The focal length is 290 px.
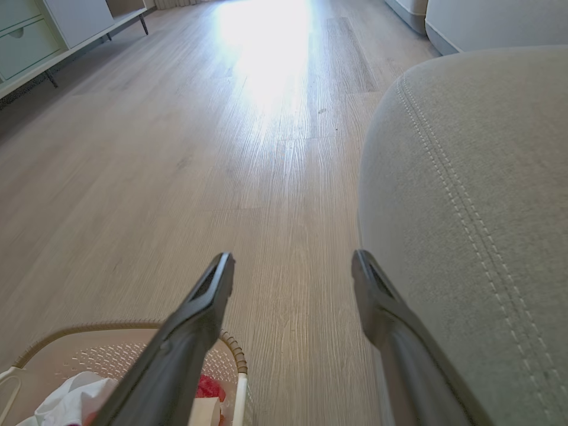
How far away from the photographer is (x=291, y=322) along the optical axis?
49.9cm

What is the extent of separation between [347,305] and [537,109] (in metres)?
0.39

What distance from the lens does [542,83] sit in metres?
0.23

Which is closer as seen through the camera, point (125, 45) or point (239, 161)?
point (239, 161)

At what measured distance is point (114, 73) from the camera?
62.94 inches

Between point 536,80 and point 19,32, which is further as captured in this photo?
point 19,32

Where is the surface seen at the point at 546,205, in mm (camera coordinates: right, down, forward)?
(150, -4, 162)

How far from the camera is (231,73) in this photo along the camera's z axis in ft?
4.47

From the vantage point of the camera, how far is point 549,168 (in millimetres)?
176

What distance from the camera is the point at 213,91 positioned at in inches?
48.44

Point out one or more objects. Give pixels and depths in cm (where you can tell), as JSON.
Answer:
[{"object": "low white cabinet", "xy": [0, 42], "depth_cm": 109.6}, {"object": "seat", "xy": [532, 207], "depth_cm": 16.5}, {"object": "basket", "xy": [106, 354]}]

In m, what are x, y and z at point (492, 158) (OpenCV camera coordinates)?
(0.145, -0.038, 0.201)

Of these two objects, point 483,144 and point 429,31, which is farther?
point 429,31

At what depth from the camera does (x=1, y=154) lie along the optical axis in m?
1.09

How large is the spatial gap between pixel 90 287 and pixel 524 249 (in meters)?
0.70

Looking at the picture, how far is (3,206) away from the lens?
851 millimetres

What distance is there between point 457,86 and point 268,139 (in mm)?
682

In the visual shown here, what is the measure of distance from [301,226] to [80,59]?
7.146 feet
